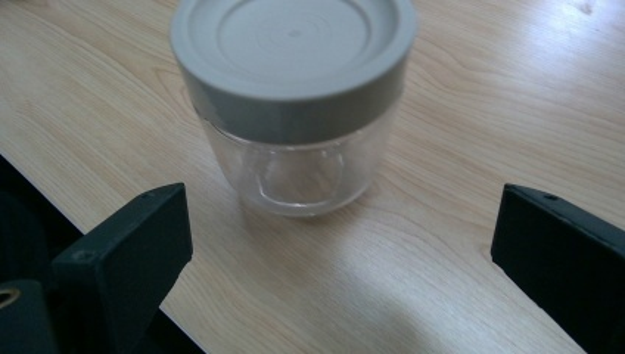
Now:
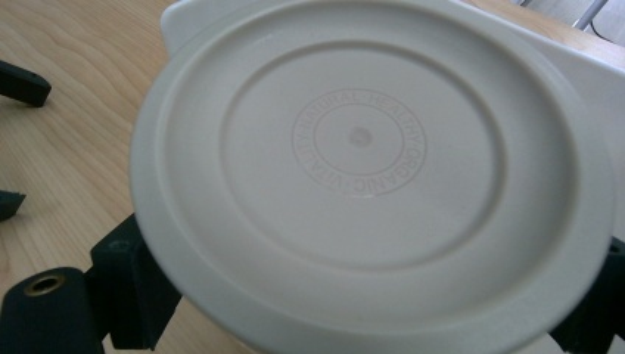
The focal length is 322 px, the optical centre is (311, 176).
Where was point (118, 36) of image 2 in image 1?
out of view
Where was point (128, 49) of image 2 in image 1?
out of view
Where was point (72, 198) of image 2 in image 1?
out of view
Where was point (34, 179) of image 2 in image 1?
out of view
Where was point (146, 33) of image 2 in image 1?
out of view
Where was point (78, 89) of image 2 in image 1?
out of view
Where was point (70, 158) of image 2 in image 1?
out of view
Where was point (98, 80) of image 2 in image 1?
out of view
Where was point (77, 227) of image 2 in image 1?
out of view
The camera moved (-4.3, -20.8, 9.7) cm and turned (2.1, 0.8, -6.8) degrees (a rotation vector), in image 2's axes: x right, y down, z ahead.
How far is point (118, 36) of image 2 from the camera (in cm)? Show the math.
Match in image 1: out of view, so can't triangulate
Depth by eye ≈ 29.0 cm
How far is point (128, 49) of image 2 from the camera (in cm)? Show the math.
Match in image 1: out of view, so can't triangulate
Depth by eye ≈ 28.0 cm
